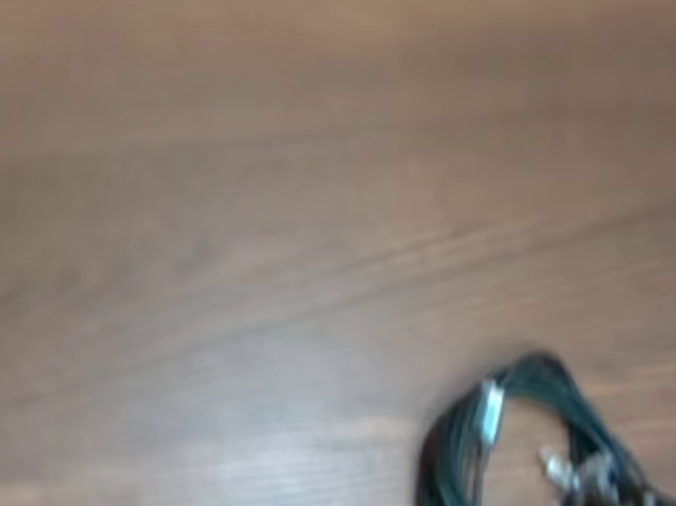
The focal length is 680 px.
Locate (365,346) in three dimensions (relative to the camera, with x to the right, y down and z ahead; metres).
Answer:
(0.015, 0.058, 0.426)

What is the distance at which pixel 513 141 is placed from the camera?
53.4 cm

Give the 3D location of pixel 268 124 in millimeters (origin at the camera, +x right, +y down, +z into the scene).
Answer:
(-51, -93, 490)

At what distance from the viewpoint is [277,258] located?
44.0cm

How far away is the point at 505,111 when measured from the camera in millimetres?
547

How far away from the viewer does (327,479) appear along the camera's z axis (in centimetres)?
38.1

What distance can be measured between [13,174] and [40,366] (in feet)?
0.443

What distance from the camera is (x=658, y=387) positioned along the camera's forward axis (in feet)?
1.509

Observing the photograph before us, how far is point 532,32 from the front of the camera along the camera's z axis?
23.55 inches

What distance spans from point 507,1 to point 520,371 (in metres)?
0.349

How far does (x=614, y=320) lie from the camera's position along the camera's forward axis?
477mm

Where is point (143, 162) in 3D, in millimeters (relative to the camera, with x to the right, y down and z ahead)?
(-133, -62, 451)

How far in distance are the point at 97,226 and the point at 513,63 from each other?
0.360 m

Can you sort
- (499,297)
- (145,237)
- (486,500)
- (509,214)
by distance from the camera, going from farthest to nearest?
(509,214)
(499,297)
(145,237)
(486,500)

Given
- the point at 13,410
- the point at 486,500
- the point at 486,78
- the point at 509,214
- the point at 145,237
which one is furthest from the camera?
the point at 486,78

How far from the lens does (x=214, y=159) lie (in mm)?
465

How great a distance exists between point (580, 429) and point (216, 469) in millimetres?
221

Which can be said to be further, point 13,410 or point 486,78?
point 486,78

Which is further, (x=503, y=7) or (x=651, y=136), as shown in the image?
(x=503, y=7)

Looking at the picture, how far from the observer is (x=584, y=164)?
539 mm

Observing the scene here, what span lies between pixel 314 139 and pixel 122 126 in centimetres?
13.7

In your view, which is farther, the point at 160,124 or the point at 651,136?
the point at 651,136

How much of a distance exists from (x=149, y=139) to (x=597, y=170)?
33.4 centimetres
